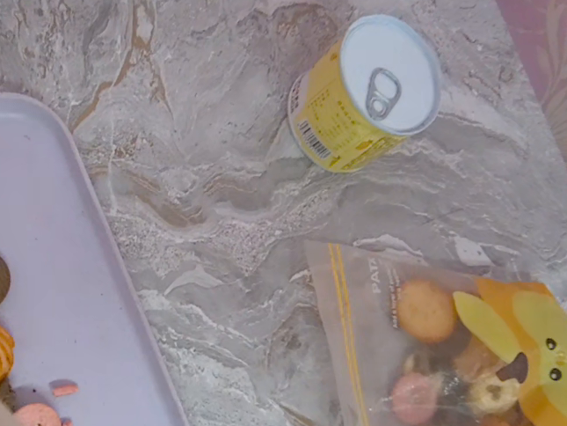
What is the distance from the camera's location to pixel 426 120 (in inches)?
15.76

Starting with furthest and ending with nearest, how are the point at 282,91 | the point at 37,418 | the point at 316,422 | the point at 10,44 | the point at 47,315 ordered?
the point at 282,91 → the point at 316,422 → the point at 10,44 → the point at 47,315 → the point at 37,418

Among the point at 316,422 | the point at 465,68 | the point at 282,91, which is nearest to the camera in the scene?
the point at 316,422

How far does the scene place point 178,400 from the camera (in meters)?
0.310

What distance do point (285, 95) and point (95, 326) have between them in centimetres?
20.6

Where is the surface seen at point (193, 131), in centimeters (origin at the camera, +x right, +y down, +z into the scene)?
(-6.0, -4.8, 38.2)

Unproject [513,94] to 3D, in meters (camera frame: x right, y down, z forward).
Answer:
(0.183, -0.088, 0.555)

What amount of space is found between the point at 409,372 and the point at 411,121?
0.481ft

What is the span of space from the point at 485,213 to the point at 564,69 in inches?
8.03

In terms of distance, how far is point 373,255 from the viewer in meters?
0.414

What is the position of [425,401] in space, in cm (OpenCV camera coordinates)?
(8.4, 11.0, 38.3)

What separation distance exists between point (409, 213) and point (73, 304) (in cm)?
25.5

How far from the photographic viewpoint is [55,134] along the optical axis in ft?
1.065

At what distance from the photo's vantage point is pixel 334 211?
0.422 meters

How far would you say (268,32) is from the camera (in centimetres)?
43.8

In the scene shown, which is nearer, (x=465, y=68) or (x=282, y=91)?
(x=282, y=91)

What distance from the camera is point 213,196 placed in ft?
1.232

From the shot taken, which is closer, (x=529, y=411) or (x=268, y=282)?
(x=268, y=282)

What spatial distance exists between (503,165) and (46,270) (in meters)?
0.374

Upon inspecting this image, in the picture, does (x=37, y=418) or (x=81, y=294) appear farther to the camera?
(x=81, y=294)

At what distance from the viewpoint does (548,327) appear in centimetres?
43.2

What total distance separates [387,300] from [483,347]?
68 mm

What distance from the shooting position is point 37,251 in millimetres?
303
